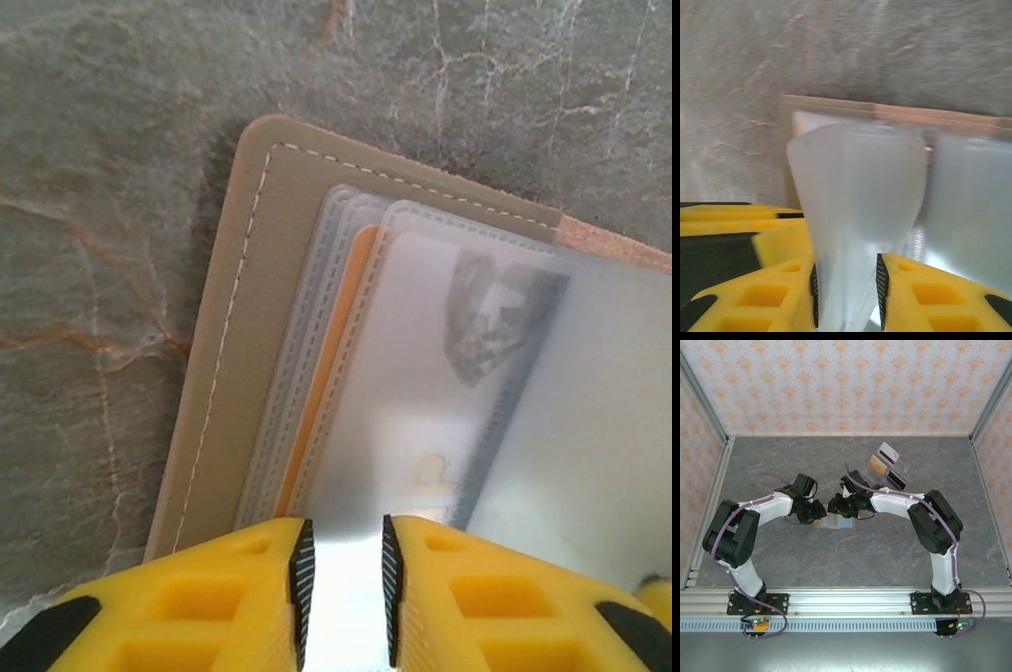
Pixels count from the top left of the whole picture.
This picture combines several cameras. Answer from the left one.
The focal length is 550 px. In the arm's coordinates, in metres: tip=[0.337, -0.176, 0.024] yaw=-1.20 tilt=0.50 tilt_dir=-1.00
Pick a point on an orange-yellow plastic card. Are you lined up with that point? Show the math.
Orange-yellow plastic card: at (326, 364)
Spot straight below the gripper: (335, 527)
Error right in the picture ≈ -0.001 m
Error up in the picture ≈ 0.031 m
Picture right, in the arm's axes = (cos(yaw), sin(yaw)) = (cos(-1.20), sin(-1.20)) = (0.362, -0.932)
Picture up, in the arm's axes = (-sin(yaw), cos(yaw)) = (0.932, 0.362)
Move = error right · picture right + error up · picture up = -0.001 · (0.362, -0.932) + 0.031 · (0.932, 0.362) = (0.029, 0.012) m
New position = tip + move = (0.337, -0.176) + (0.029, 0.012) = (0.366, -0.164) m
Length of the move = √(0.029² + 0.012²) = 0.031 m
Lined up (within 0.02 m)? 0.031 ≥ 0.02, so no
